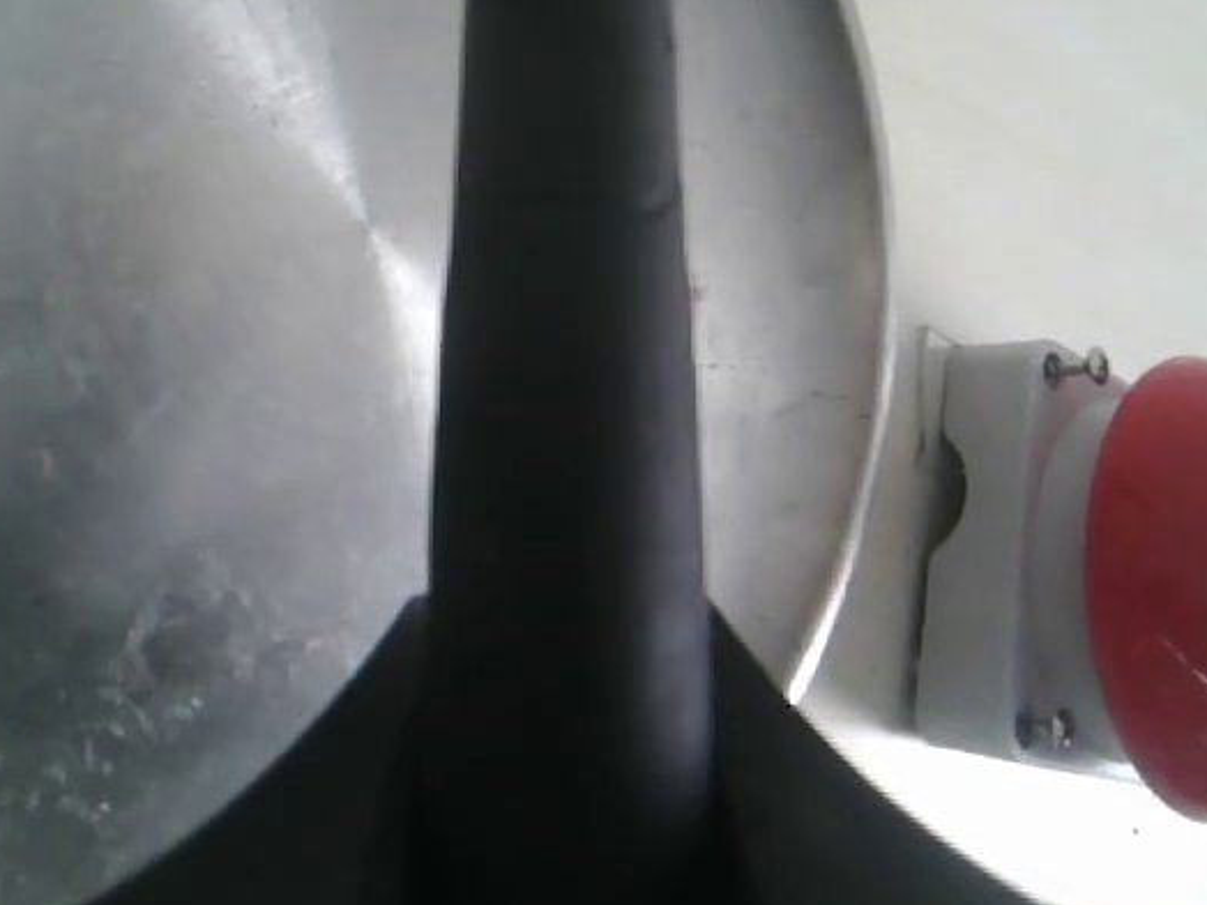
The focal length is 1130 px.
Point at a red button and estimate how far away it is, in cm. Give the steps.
Location: (1192, 519)
Endpoints: (1190, 360), (1190, 814)
Size in pixels = 814 - 360 = 454 px
Actual size: about 8.6 cm
Distance = focal length * actual size / size in pixels = 1130 * 8.6 / 454 = 21.4 cm
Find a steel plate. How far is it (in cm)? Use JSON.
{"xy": [137, 109], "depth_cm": 13.8}
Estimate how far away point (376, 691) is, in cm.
9.1
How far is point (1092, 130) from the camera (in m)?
0.297
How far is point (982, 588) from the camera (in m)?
0.225
